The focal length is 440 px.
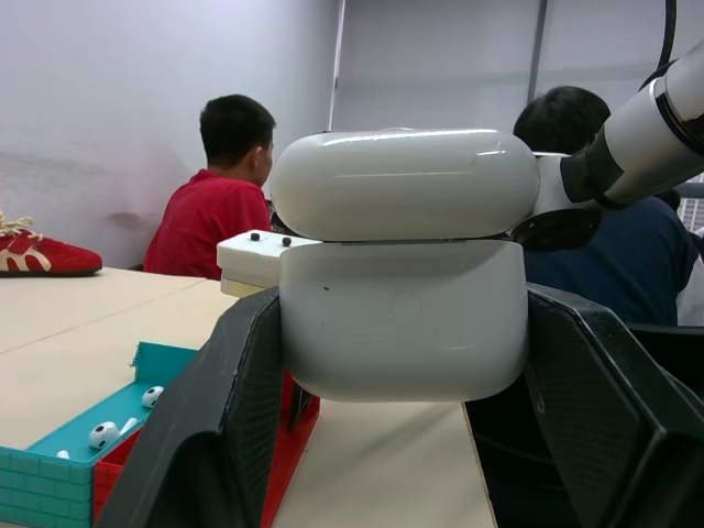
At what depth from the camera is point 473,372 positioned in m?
0.082

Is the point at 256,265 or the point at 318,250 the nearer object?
the point at 318,250

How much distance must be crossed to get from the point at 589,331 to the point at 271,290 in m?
0.064

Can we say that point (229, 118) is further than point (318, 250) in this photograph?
Yes

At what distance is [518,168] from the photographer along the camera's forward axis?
0.078 m

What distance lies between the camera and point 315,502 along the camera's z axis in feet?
0.763

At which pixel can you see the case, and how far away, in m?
(400, 281), 0.085 m

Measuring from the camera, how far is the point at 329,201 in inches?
3.15

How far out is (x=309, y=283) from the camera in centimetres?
8.7

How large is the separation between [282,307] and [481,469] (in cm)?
25.6

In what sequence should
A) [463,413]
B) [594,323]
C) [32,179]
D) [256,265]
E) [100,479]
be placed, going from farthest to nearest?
[32,179] → [463,413] → [256,265] → [100,479] → [594,323]

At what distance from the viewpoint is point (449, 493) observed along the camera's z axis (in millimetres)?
256

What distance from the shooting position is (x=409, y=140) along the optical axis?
8.0 centimetres

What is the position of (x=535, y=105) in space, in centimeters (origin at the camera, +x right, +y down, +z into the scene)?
(36.8, -32.0, 84.9)

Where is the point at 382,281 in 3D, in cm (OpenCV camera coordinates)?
(0.6, 0.3, 8.5)

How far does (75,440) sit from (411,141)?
0.919 ft

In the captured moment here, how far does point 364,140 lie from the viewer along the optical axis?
8.1 cm
